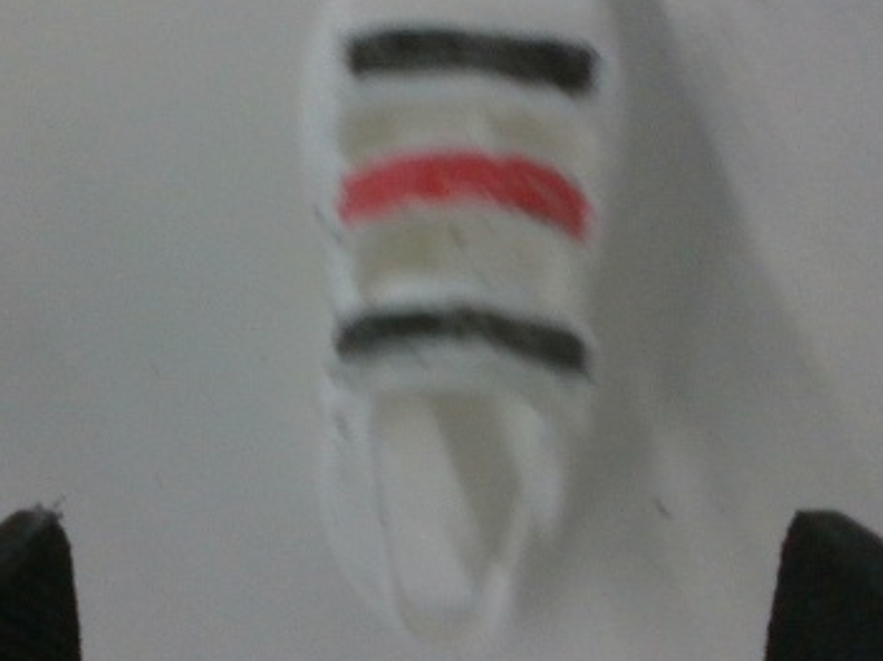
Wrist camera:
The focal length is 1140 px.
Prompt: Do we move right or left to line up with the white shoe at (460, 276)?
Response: right

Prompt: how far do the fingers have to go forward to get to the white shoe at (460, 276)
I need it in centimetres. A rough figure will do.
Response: Still 9 centimetres.

